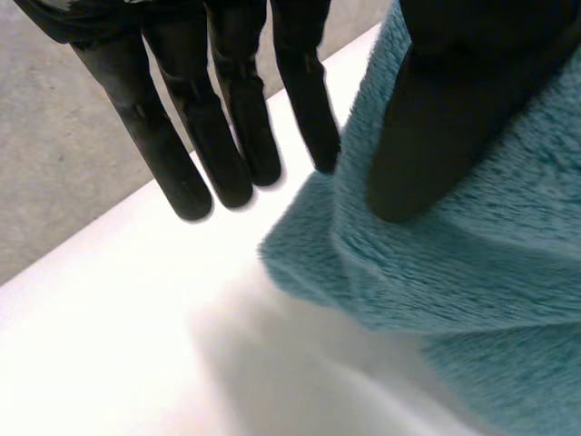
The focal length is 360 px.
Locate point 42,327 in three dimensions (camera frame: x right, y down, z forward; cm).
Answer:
(-25.9, 11.1, 36.6)

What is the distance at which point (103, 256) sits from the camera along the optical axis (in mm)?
448

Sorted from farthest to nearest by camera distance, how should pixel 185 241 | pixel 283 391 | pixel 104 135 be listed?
pixel 104 135
pixel 185 241
pixel 283 391

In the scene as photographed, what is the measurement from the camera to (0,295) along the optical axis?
480 mm

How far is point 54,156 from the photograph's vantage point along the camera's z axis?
510 mm

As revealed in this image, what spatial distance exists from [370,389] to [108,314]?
0.859 feet

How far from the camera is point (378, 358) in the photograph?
0.242 meters

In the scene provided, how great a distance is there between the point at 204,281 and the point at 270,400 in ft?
0.453

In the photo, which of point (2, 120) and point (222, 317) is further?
point (2, 120)

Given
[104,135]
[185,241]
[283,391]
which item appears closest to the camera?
[283,391]

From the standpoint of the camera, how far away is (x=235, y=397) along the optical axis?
0.248 metres

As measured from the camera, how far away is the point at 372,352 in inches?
9.67

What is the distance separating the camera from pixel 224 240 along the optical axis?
1.246 feet

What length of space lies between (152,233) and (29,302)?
165mm

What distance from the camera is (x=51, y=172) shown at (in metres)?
0.512

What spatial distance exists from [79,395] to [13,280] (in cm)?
31.6

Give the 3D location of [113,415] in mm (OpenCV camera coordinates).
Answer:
(-133, 146, 264)

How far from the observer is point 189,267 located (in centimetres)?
36.4

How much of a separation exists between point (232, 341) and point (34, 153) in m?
0.426

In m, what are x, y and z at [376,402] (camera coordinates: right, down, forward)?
(0.053, 0.113, 0.221)

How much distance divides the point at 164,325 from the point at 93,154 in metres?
0.351

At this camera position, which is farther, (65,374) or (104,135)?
(104,135)

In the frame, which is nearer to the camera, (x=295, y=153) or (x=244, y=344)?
(x=244, y=344)
